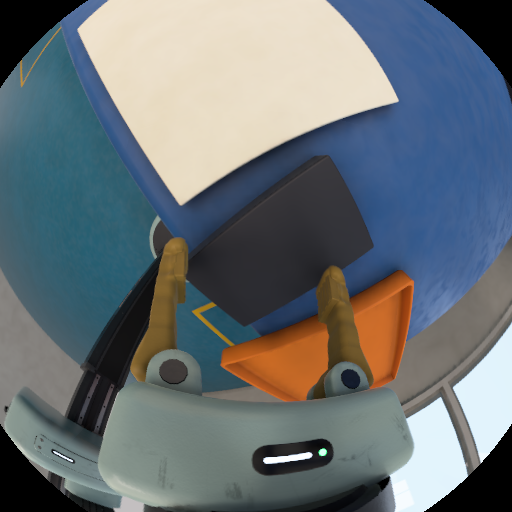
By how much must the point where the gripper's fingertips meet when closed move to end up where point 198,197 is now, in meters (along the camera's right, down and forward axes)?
(-0.050, -0.059, 0.012)

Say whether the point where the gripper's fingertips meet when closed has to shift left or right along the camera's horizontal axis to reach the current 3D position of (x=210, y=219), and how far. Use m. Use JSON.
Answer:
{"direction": "left", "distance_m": 0.041}

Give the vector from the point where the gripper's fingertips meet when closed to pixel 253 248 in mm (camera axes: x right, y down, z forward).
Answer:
(-3, -15, 3)

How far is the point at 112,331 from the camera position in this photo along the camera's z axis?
36.8 centimetres

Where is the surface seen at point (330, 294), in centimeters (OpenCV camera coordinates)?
(4.7, 2.4, 10.8)

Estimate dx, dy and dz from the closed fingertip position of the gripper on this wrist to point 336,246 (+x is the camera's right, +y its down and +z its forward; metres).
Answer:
(0.064, -0.017, 0.003)

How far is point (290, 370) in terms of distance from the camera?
0.283 metres

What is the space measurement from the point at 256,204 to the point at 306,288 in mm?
85

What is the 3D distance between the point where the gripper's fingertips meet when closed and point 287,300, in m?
0.051

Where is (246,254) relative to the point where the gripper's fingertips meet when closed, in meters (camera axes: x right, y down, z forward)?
(-0.008, -0.010, 0.005)

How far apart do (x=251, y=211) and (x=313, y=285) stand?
85mm

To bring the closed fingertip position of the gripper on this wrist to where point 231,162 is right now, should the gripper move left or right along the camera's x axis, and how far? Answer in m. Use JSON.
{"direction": "left", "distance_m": 0.019}

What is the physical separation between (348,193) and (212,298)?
0.470 feet

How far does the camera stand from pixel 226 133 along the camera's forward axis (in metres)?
0.111

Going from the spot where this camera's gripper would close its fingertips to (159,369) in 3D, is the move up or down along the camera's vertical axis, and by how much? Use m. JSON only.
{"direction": "down", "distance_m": 0.026}

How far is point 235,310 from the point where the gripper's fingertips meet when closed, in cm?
5.8

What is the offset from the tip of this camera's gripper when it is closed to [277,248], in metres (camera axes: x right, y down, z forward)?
(0.016, -0.015, 0.003)

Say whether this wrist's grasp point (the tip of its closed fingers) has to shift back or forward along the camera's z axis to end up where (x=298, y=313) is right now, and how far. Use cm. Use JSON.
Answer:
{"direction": "forward", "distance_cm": 8.0}

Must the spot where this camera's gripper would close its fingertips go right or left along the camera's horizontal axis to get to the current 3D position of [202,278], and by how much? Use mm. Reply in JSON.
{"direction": "left", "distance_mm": 46}

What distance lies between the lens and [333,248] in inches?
5.49
